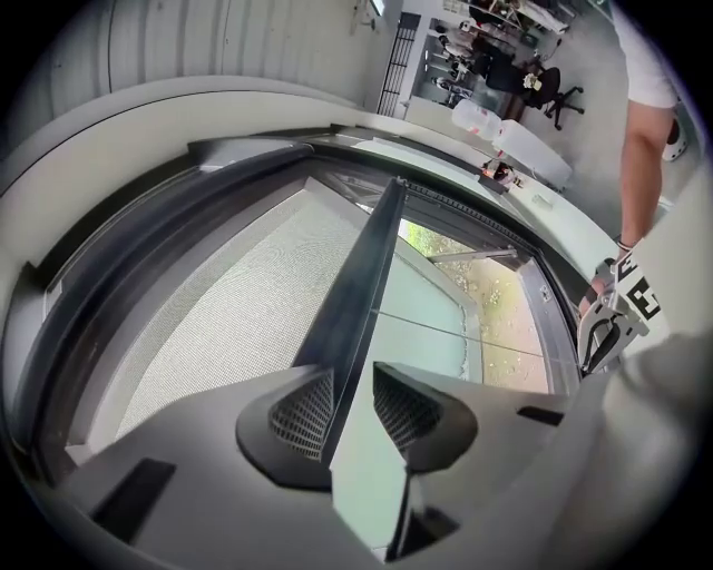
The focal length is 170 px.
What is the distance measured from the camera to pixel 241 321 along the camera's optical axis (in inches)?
9.71

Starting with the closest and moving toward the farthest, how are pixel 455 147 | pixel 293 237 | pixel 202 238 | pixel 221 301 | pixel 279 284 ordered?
1. pixel 202 238
2. pixel 221 301
3. pixel 279 284
4. pixel 293 237
5. pixel 455 147

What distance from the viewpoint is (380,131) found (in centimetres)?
206.6

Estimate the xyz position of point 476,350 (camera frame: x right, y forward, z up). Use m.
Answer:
(0.415, 0.479, -0.231)

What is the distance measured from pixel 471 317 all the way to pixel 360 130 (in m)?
2.11

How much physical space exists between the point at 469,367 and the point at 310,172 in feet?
2.59

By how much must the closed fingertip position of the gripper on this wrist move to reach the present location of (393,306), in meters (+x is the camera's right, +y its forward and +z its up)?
(0.094, 0.321, -0.010)

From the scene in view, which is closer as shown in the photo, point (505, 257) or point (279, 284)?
point (279, 284)

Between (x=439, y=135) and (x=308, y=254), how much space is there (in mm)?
2849

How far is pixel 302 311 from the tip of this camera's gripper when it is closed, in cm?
22.8

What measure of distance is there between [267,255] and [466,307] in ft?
2.33

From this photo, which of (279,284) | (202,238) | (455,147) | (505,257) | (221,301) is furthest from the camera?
(455,147)

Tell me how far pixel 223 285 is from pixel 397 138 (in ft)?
7.36

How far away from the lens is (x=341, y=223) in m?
0.50

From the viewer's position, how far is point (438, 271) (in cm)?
55.9

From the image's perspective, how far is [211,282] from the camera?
0.24 metres

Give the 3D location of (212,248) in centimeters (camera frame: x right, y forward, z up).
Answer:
(-24.9, 24.0, 5.9)

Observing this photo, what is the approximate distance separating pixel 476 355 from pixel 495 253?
1.133ft

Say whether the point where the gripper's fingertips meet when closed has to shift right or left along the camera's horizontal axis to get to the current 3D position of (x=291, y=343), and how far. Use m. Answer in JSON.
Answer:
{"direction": "left", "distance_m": 0.117}

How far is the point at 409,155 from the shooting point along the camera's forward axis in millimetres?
1342

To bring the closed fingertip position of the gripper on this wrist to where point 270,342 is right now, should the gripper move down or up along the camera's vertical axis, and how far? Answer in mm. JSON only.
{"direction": "down", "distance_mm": 46}

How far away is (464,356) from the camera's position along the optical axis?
1.557ft

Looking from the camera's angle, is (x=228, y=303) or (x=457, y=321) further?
(x=457, y=321)

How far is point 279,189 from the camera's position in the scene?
0.35 m

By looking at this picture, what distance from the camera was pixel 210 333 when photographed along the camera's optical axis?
211 millimetres

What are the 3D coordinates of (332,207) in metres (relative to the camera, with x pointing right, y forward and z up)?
(-0.070, 0.499, 0.236)

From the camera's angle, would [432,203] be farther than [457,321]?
No
